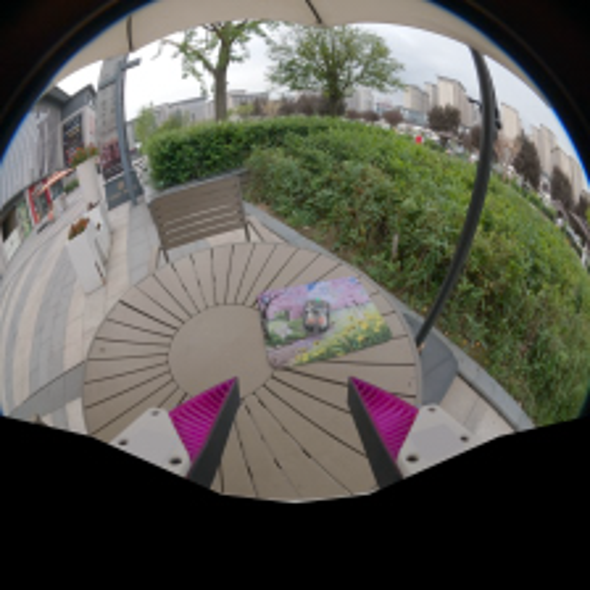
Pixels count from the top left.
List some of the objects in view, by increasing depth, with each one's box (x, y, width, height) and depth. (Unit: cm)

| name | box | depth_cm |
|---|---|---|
| colorful floral placemat | [258, 277, 134, 92] | 50.6 |
| brown slatted chair | [150, 169, 100, 102] | 106.8 |
| green hedge | [145, 116, 200, 74] | 257.4 |

